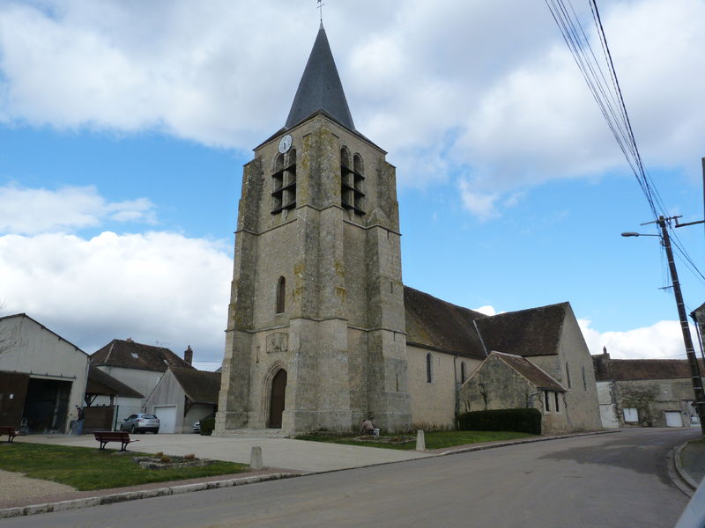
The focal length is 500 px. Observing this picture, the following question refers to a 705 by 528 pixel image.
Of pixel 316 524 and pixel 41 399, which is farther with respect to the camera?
pixel 41 399

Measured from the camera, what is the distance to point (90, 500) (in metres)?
7.93

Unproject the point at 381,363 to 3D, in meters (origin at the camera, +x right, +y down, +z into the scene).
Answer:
(1.39, 4.84, 24.00)

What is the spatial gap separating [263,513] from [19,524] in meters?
3.26

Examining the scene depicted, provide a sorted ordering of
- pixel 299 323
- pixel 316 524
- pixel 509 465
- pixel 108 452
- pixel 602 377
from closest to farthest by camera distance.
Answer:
pixel 316 524 → pixel 509 465 → pixel 108 452 → pixel 299 323 → pixel 602 377

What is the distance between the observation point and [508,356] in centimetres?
2948

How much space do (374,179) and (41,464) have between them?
2145 centimetres

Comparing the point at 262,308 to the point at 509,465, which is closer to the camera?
the point at 509,465

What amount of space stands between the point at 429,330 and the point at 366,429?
996 centimetres

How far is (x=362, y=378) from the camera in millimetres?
24141

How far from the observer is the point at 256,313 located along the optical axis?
2602 cm

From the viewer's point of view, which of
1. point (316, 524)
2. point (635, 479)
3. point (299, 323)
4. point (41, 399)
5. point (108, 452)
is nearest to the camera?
point (316, 524)

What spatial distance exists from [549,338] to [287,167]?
778 inches

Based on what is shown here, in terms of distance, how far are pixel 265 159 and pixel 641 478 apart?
24.3m

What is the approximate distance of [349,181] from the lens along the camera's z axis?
88.6ft

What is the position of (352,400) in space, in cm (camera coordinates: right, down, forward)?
(2, 638, 2311)

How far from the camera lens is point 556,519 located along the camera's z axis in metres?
6.28

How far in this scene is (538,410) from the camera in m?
25.8

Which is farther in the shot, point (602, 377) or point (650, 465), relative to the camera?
point (602, 377)

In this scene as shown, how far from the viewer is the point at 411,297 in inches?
1266

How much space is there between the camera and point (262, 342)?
82.0 ft

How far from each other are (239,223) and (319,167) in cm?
561

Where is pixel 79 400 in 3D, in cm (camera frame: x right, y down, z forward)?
(-1513, 760, 2752)
